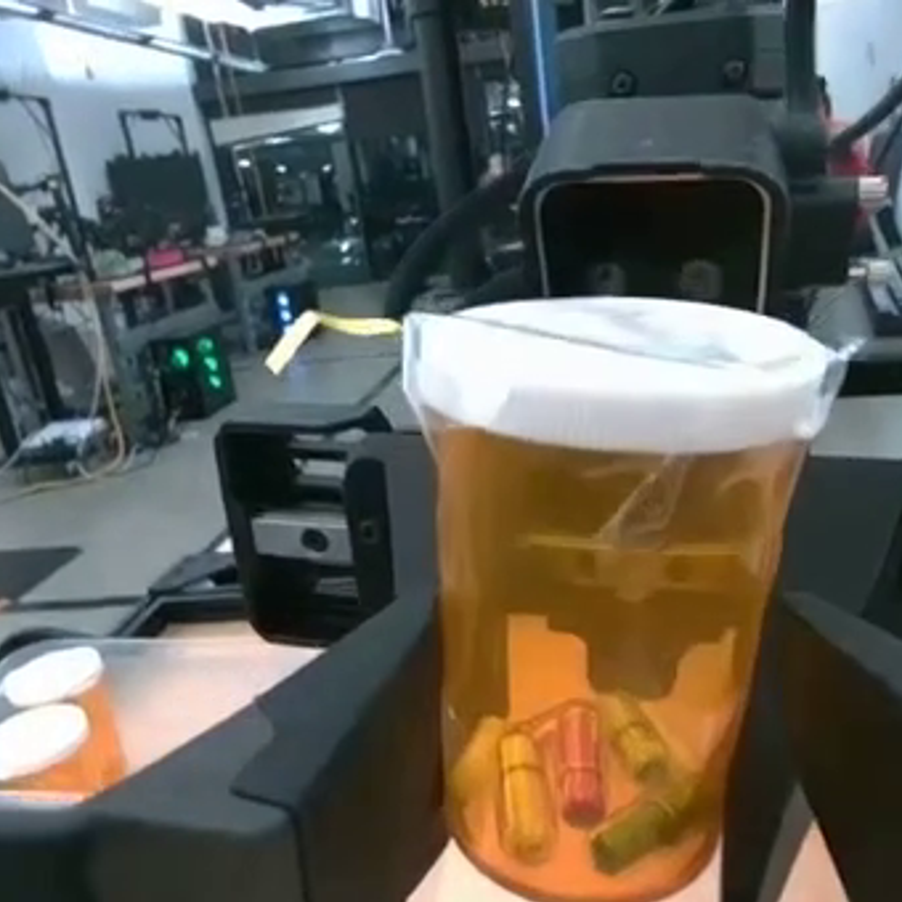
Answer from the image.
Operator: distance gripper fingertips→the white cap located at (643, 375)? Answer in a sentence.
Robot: The white cap located at (643, 375) lies roughly 0.043 meters from the fingertips.
